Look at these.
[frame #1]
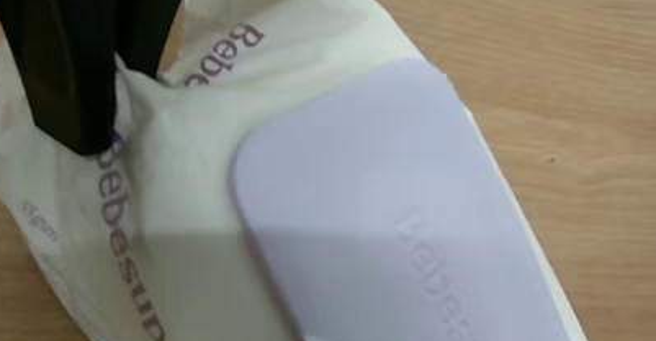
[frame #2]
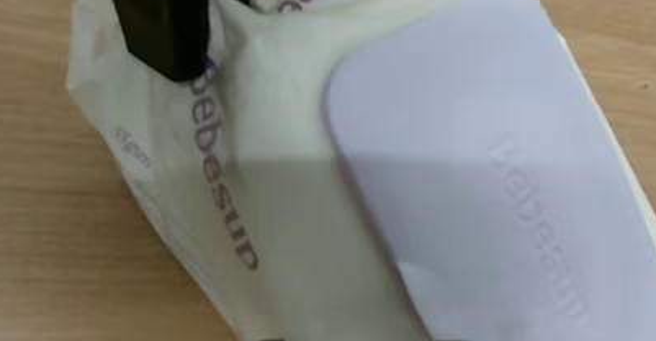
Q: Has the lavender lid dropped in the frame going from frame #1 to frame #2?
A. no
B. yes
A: A
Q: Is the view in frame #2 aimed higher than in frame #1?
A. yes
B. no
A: B
